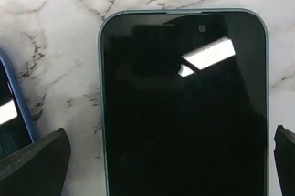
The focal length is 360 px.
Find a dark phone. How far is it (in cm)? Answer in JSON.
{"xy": [183, 144], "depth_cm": 15.7}
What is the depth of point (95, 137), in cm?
15.5
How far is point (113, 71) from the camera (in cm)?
14.8
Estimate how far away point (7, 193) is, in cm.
10.1
